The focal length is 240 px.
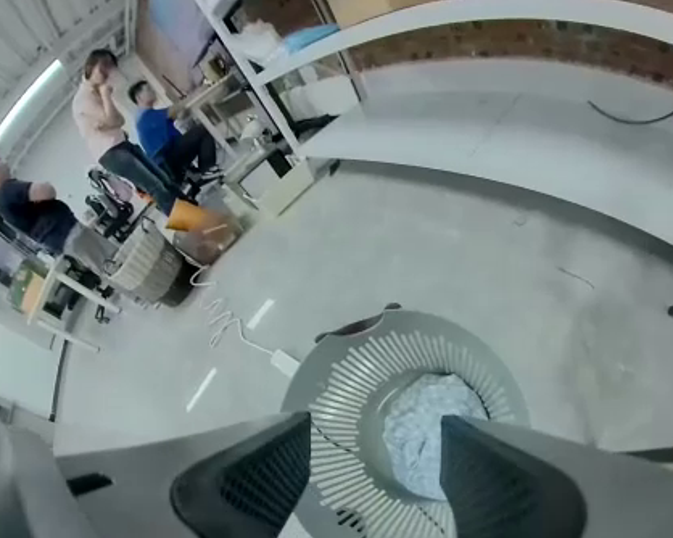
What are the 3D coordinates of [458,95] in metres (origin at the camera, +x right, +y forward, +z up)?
(0.535, 0.946, 0.834)

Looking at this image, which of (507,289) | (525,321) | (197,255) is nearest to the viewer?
(525,321)

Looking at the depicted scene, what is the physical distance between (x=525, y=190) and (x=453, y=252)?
37.8 centimetres

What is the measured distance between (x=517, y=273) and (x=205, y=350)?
3.980 feet

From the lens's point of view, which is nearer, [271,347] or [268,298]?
[271,347]

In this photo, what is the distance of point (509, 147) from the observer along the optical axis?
0.609 meters

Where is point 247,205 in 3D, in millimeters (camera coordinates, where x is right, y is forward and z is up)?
(-612, 1642, 439)

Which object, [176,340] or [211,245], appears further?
[211,245]

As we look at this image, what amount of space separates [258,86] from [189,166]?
5.021ft

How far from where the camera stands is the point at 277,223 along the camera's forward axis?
128.8 centimetres

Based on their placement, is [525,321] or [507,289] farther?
[507,289]

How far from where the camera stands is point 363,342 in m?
0.395

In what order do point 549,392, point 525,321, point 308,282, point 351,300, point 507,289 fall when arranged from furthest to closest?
point 308,282, point 351,300, point 507,289, point 525,321, point 549,392

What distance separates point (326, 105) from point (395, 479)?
2.162 m

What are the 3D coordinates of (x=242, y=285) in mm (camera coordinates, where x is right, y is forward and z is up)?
(-440, 1115, -72)

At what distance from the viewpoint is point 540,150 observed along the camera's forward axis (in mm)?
548

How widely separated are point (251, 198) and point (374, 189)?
696 millimetres

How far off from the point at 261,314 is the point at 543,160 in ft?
3.556

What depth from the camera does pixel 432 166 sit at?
75.4 centimetres

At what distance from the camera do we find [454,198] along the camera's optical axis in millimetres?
822

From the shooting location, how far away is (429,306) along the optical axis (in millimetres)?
633

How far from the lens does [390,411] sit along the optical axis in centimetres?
44.8

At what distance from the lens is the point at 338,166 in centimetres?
136.1
